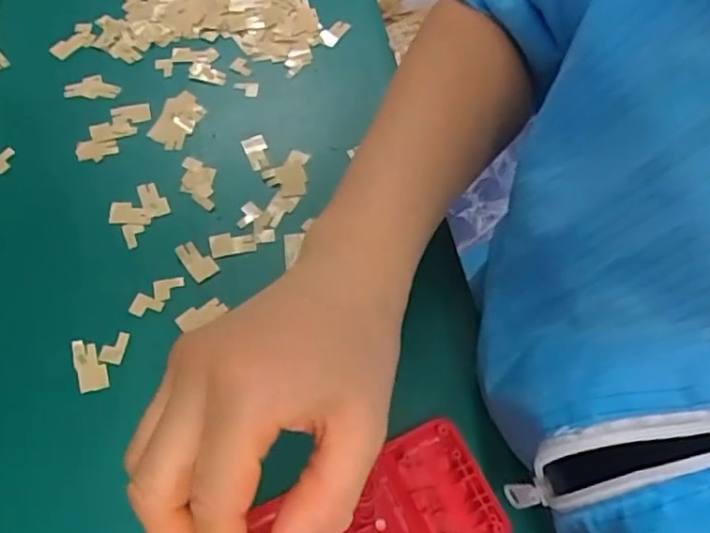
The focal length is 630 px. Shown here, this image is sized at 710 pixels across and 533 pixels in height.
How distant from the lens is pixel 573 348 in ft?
0.812

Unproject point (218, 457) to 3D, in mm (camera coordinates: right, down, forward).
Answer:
(-41, 57, 188)

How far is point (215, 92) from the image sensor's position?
43.7 cm

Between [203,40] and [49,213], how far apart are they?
0.178m

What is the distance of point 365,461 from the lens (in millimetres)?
206

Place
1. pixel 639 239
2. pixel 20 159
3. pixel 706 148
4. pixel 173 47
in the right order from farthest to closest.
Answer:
1. pixel 173 47
2. pixel 20 159
3. pixel 639 239
4. pixel 706 148

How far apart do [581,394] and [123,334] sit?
242 mm

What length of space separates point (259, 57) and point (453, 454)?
306 millimetres

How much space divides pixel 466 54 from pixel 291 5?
219 mm

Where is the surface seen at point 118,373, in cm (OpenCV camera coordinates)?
(-13.3, 6.0, 34.3)

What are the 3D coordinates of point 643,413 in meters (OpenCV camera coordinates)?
(0.088, 0.045, 0.209)

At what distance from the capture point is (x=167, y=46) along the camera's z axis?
456 millimetres

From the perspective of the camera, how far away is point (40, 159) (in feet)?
1.324

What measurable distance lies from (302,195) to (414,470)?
0.176 m

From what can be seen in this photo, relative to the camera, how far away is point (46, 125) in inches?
16.46

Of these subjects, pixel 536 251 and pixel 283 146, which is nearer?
pixel 536 251

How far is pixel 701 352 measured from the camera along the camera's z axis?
208mm

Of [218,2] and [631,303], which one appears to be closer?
[631,303]

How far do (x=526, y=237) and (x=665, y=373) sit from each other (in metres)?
0.087

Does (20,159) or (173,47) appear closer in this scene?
(20,159)

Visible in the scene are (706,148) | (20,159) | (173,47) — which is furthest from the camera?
(173,47)

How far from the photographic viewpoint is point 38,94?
1.416ft

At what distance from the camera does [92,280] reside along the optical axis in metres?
0.364
